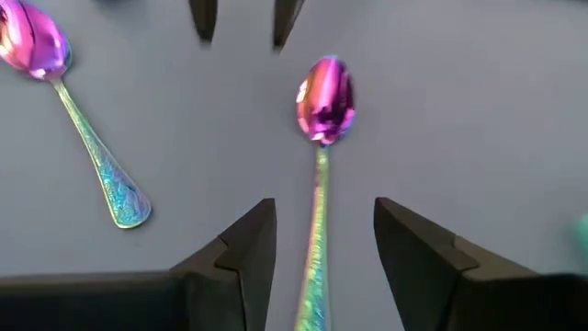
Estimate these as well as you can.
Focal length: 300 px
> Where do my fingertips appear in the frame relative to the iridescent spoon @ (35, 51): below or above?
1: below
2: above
1: below
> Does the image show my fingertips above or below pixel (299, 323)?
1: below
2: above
2: above
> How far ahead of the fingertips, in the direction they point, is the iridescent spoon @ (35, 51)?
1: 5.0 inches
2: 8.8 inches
1: 5.0 inches
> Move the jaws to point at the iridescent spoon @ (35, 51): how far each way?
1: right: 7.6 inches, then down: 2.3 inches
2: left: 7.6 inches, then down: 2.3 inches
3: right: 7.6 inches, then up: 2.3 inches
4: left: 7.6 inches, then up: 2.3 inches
4: left: 7.6 inches, then up: 2.3 inches
